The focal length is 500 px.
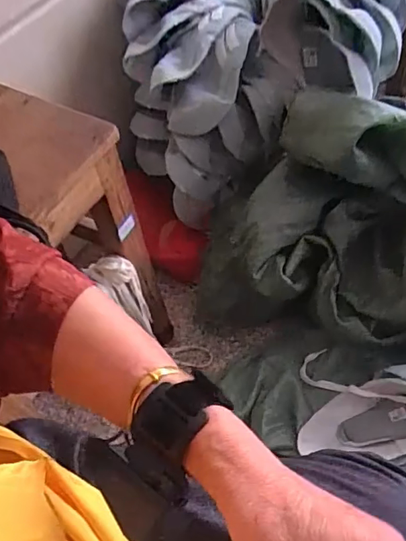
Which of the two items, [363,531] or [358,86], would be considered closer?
[363,531]

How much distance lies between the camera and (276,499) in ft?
0.71

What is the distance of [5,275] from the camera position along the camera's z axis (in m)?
0.29

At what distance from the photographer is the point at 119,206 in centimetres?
67.4

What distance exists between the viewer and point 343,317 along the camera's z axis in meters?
0.82

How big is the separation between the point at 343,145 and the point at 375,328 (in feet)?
0.95

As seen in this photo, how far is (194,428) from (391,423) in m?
0.60

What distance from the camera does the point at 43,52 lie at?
3.481 feet

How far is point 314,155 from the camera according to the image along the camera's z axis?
766 millimetres

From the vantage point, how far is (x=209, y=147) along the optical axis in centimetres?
90.5

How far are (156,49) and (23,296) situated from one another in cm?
72.3

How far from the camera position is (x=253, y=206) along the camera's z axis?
2.710 feet

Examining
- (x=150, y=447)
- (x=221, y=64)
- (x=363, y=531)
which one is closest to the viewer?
(x=363, y=531)

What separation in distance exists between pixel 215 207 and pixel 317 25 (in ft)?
1.10

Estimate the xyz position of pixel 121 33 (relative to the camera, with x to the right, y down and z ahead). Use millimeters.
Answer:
(-122, -375, 958)

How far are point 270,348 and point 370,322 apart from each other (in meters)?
0.20

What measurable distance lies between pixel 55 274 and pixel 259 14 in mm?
859

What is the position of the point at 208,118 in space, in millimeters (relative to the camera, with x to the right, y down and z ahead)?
(16, -232, 871)

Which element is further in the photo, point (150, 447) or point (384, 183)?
point (384, 183)

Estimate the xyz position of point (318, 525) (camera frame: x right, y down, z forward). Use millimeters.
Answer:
(52, 116, 207)

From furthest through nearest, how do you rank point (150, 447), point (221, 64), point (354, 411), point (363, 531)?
point (221, 64)
point (354, 411)
point (150, 447)
point (363, 531)

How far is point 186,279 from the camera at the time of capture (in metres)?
0.99

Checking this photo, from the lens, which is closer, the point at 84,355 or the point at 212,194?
the point at 84,355
